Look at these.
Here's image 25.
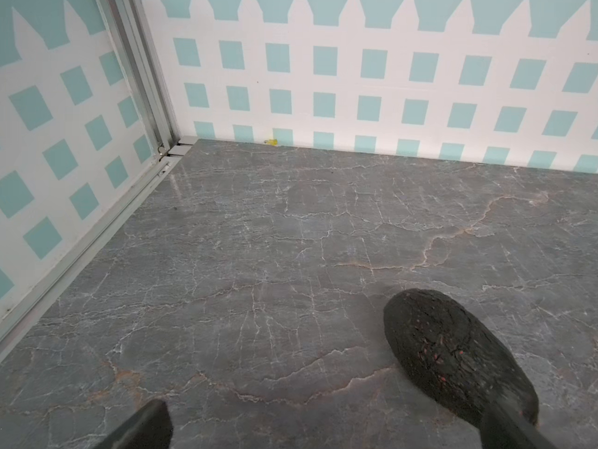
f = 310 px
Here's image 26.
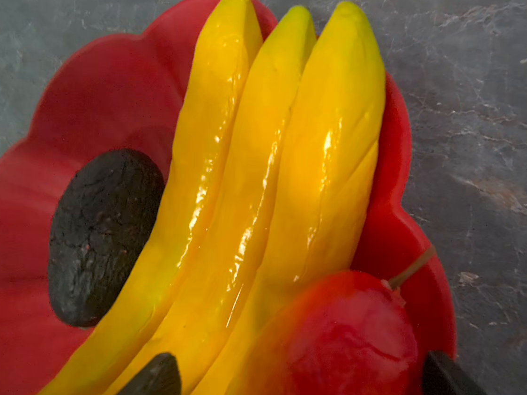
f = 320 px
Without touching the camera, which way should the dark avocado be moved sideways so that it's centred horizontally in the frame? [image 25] left
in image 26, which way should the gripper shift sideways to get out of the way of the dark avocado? right
